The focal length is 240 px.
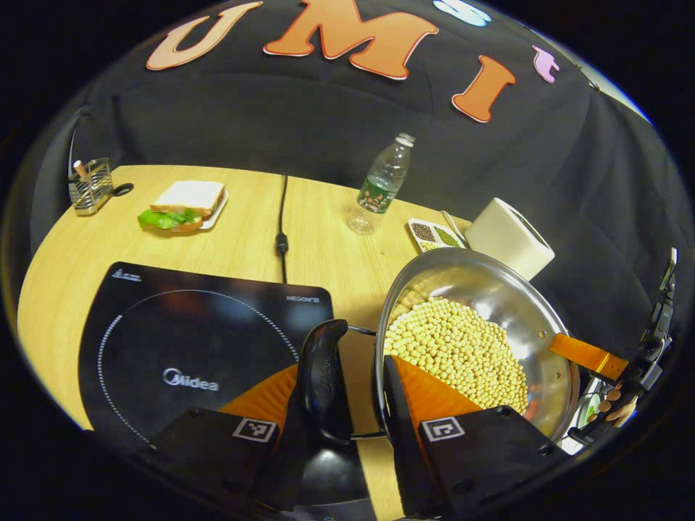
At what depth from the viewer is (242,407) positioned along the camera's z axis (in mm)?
71

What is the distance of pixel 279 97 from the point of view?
395 millimetres

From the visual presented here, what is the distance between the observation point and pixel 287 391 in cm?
9.1

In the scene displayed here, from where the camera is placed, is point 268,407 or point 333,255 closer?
point 268,407

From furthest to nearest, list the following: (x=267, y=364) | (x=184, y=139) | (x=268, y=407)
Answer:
(x=184, y=139), (x=267, y=364), (x=268, y=407)

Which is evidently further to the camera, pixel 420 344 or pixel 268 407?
pixel 420 344

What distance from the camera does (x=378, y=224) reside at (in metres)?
0.419

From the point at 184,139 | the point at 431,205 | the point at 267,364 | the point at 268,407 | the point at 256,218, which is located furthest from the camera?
the point at 431,205

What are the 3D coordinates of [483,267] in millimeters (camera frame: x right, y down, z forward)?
(143, 8, 213)

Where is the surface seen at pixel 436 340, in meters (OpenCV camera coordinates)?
(0.080, 0.081, 0.185)

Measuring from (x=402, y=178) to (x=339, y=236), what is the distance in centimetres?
15.6

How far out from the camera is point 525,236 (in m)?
0.372

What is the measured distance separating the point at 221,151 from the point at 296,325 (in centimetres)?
55.9

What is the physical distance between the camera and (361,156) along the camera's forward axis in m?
0.557

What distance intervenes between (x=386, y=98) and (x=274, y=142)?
307 mm

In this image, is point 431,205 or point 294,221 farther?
point 431,205

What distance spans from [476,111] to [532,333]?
2.138 ft

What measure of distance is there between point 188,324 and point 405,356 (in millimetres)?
182

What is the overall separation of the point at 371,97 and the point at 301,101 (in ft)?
0.545

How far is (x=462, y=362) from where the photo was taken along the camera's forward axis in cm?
17.6

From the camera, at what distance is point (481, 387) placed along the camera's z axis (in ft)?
0.521

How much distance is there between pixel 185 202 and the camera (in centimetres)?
25.0

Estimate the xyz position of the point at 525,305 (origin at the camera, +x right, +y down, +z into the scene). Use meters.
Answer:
(0.200, 0.056, 0.200)
